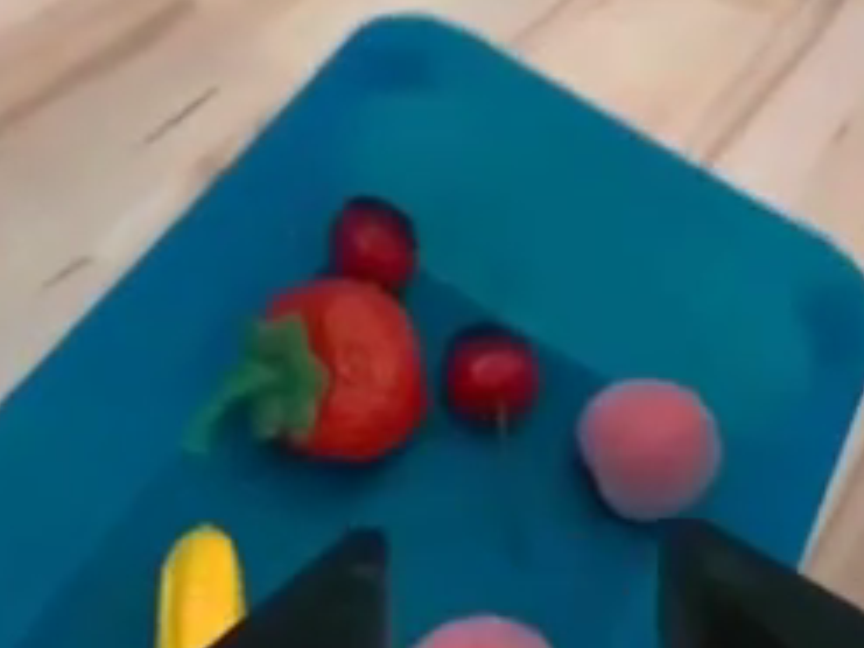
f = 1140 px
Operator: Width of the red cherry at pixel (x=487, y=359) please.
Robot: 21 millimeters.
